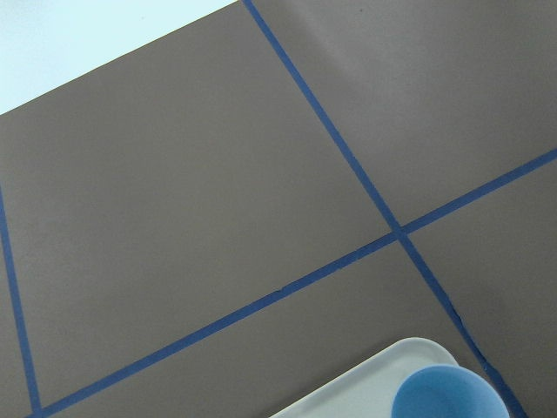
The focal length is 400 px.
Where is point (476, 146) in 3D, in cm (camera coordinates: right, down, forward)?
(21.1, -6.9, 43.2)

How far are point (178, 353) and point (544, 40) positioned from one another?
53.6 cm

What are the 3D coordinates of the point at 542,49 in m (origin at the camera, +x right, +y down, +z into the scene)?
(0.305, -0.188, 0.466)

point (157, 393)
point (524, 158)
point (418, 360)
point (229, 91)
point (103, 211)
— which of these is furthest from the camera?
point (229, 91)

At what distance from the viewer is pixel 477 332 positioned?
1.193 ft

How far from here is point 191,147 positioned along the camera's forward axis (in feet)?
1.61

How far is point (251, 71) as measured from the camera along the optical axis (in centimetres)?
52.0

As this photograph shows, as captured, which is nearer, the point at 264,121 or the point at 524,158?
the point at 524,158

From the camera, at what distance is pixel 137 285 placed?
0.43 m

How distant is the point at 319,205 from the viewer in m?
0.43

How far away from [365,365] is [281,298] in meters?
0.10

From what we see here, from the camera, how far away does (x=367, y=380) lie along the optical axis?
36.1 centimetres

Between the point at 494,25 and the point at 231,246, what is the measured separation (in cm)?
41.2

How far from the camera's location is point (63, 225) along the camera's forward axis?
475 millimetres

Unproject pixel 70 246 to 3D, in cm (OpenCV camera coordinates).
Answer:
(-23.8, 4.0, 46.3)

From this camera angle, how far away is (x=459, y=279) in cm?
38.3

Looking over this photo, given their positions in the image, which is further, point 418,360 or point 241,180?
point 241,180

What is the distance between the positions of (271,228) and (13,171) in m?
0.35

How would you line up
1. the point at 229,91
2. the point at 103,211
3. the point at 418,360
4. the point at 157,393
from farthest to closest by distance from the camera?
the point at 229,91 > the point at 103,211 > the point at 157,393 > the point at 418,360

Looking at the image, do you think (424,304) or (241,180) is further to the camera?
(241,180)

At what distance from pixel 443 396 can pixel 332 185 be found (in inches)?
8.89

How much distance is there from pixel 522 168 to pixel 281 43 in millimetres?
325

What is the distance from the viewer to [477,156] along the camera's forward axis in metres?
0.43
